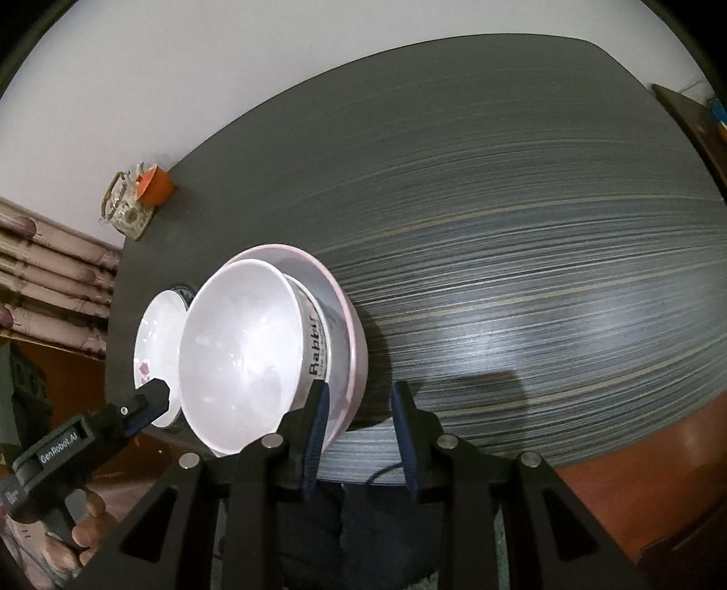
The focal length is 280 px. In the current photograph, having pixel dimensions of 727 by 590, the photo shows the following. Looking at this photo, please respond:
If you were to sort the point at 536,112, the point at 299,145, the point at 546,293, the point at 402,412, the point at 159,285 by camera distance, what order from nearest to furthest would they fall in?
1. the point at 402,412
2. the point at 546,293
3. the point at 536,112
4. the point at 299,145
5. the point at 159,285

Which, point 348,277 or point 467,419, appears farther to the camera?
point 348,277

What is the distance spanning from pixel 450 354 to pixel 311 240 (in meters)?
0.167

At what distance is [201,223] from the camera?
35.7cm

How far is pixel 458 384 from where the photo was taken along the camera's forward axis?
0.621 ft

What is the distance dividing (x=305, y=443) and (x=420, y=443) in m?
0.036

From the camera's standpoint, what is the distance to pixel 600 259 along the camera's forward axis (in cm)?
16.1

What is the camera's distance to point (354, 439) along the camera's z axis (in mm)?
209

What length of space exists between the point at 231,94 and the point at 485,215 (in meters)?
0.513

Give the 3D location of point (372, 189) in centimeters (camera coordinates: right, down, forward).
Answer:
(0.8, -12.4, 25.0)

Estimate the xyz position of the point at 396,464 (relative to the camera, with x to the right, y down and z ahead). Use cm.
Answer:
(2.5, 11.2, 19.3)

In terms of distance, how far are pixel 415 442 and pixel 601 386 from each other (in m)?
0.170

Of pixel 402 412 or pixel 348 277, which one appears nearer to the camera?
pixel 402 412

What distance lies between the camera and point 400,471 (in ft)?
0.624

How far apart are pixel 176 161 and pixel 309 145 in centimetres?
45.5

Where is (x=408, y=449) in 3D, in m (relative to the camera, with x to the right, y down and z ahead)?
(0.014, 0.043, 0.084)

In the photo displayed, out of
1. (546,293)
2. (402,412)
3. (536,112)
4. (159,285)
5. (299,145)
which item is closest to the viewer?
(402,412)

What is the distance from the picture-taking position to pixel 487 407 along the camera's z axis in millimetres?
178

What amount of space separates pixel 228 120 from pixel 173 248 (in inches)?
11.58

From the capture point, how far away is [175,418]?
0.273 m

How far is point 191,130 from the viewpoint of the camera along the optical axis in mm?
414

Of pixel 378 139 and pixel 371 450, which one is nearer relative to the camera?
pixel 371 450

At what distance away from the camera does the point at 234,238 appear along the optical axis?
12.34 inches
